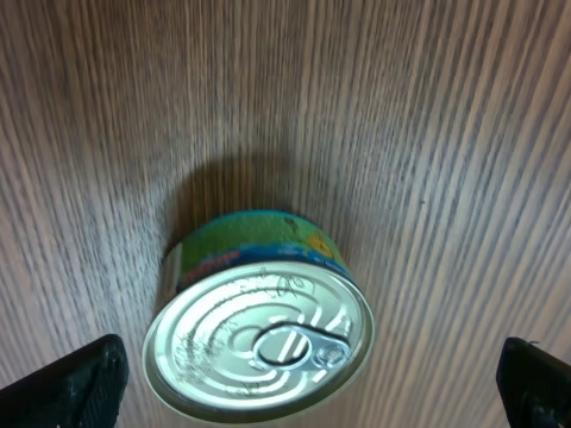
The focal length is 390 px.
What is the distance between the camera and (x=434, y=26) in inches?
4.54

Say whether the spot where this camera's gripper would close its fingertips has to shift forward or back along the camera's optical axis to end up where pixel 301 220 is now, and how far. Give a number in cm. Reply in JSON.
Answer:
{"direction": "forward", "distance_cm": 4.3}

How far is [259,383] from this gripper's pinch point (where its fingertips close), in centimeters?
5.2

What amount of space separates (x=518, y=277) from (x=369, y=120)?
0.117m

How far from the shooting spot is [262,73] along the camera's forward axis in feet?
0.377

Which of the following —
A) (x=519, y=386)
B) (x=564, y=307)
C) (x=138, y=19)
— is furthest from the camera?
(x=564, y=307)

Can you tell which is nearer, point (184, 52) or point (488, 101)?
point (184, 52)

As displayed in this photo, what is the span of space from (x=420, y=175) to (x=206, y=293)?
8.7 centimetres

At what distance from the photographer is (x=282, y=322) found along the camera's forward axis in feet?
0.408

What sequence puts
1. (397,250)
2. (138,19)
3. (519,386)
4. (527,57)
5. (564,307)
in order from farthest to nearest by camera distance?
(564,307) > (397,250) > (527,57) > (138,19) > (519,386)

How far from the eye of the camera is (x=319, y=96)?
0.121 meters

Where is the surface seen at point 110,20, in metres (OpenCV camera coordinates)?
(-0.045, -0.050, 0.103)

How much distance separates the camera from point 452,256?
16.4cm

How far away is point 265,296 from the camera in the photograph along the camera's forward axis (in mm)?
118

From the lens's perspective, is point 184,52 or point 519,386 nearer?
point 519,386

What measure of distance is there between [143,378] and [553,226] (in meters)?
0.194

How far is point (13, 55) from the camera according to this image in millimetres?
104

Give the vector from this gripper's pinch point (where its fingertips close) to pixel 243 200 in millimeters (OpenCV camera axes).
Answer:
(-21, -39, 40)

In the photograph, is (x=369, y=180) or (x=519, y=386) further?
(x=369, y=180)

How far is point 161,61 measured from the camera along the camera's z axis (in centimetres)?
10.9

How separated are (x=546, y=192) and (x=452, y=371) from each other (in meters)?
0.112

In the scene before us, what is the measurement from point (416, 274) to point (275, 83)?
102 mm

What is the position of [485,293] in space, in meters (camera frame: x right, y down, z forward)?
(0.097, 0.038, 0.180)

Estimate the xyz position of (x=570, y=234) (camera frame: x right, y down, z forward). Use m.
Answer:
(0.134, 0.010, 0.171)

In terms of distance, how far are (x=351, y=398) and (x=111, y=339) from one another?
0.497 feet

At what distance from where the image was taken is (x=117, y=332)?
155 millimetres

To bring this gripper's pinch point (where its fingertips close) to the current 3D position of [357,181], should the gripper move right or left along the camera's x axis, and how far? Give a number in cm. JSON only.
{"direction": "right", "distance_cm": 2.0}
